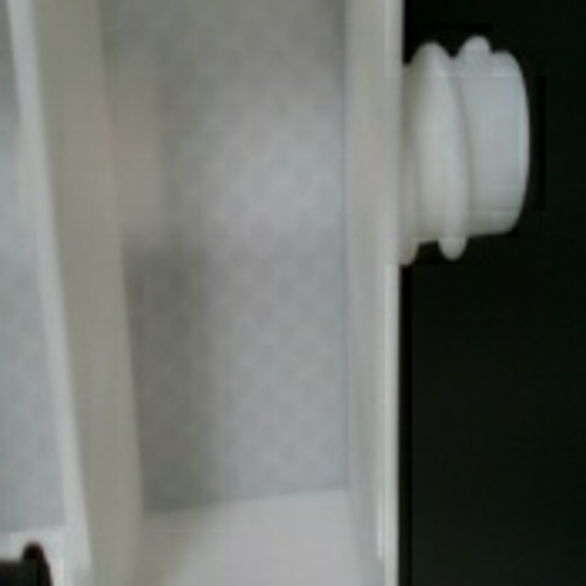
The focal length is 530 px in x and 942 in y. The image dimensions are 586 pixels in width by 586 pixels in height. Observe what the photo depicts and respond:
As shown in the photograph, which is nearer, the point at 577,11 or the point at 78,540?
the point at 78,540

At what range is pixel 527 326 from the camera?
0.146 m

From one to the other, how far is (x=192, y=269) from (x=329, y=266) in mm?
36

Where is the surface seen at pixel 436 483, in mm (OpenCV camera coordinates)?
(42, 31, 153)

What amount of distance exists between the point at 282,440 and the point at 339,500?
1.9 cm

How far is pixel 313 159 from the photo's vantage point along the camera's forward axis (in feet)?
0.445

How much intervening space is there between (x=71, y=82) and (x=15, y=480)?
0.074 m

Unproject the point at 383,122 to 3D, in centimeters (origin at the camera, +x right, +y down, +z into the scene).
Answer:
(1.7, -1.8, 9.8)

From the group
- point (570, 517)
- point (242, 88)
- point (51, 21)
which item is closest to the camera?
point (51, 21)

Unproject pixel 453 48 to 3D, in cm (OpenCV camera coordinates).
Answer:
(4.0, -3.4, 13.3)

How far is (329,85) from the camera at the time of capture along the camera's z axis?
133 millimetres

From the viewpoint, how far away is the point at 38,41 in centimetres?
9.0

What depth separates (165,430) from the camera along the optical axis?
0.146 metres

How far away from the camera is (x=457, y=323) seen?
14.5 centimetres

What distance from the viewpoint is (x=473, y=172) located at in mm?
102

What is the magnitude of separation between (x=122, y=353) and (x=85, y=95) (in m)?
0.038

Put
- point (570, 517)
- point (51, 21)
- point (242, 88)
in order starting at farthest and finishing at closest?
point (570, 517), point (242, 88), point (51, 21)

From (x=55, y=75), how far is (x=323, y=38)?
2.46 inches

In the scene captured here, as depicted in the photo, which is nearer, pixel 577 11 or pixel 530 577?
pixel 577 11

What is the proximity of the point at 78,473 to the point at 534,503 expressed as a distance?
0.410 ft

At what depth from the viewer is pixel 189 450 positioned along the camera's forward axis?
0.147 meters

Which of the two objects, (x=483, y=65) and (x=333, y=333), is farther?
(x=333, y=333)

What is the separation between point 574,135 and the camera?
0.138 m
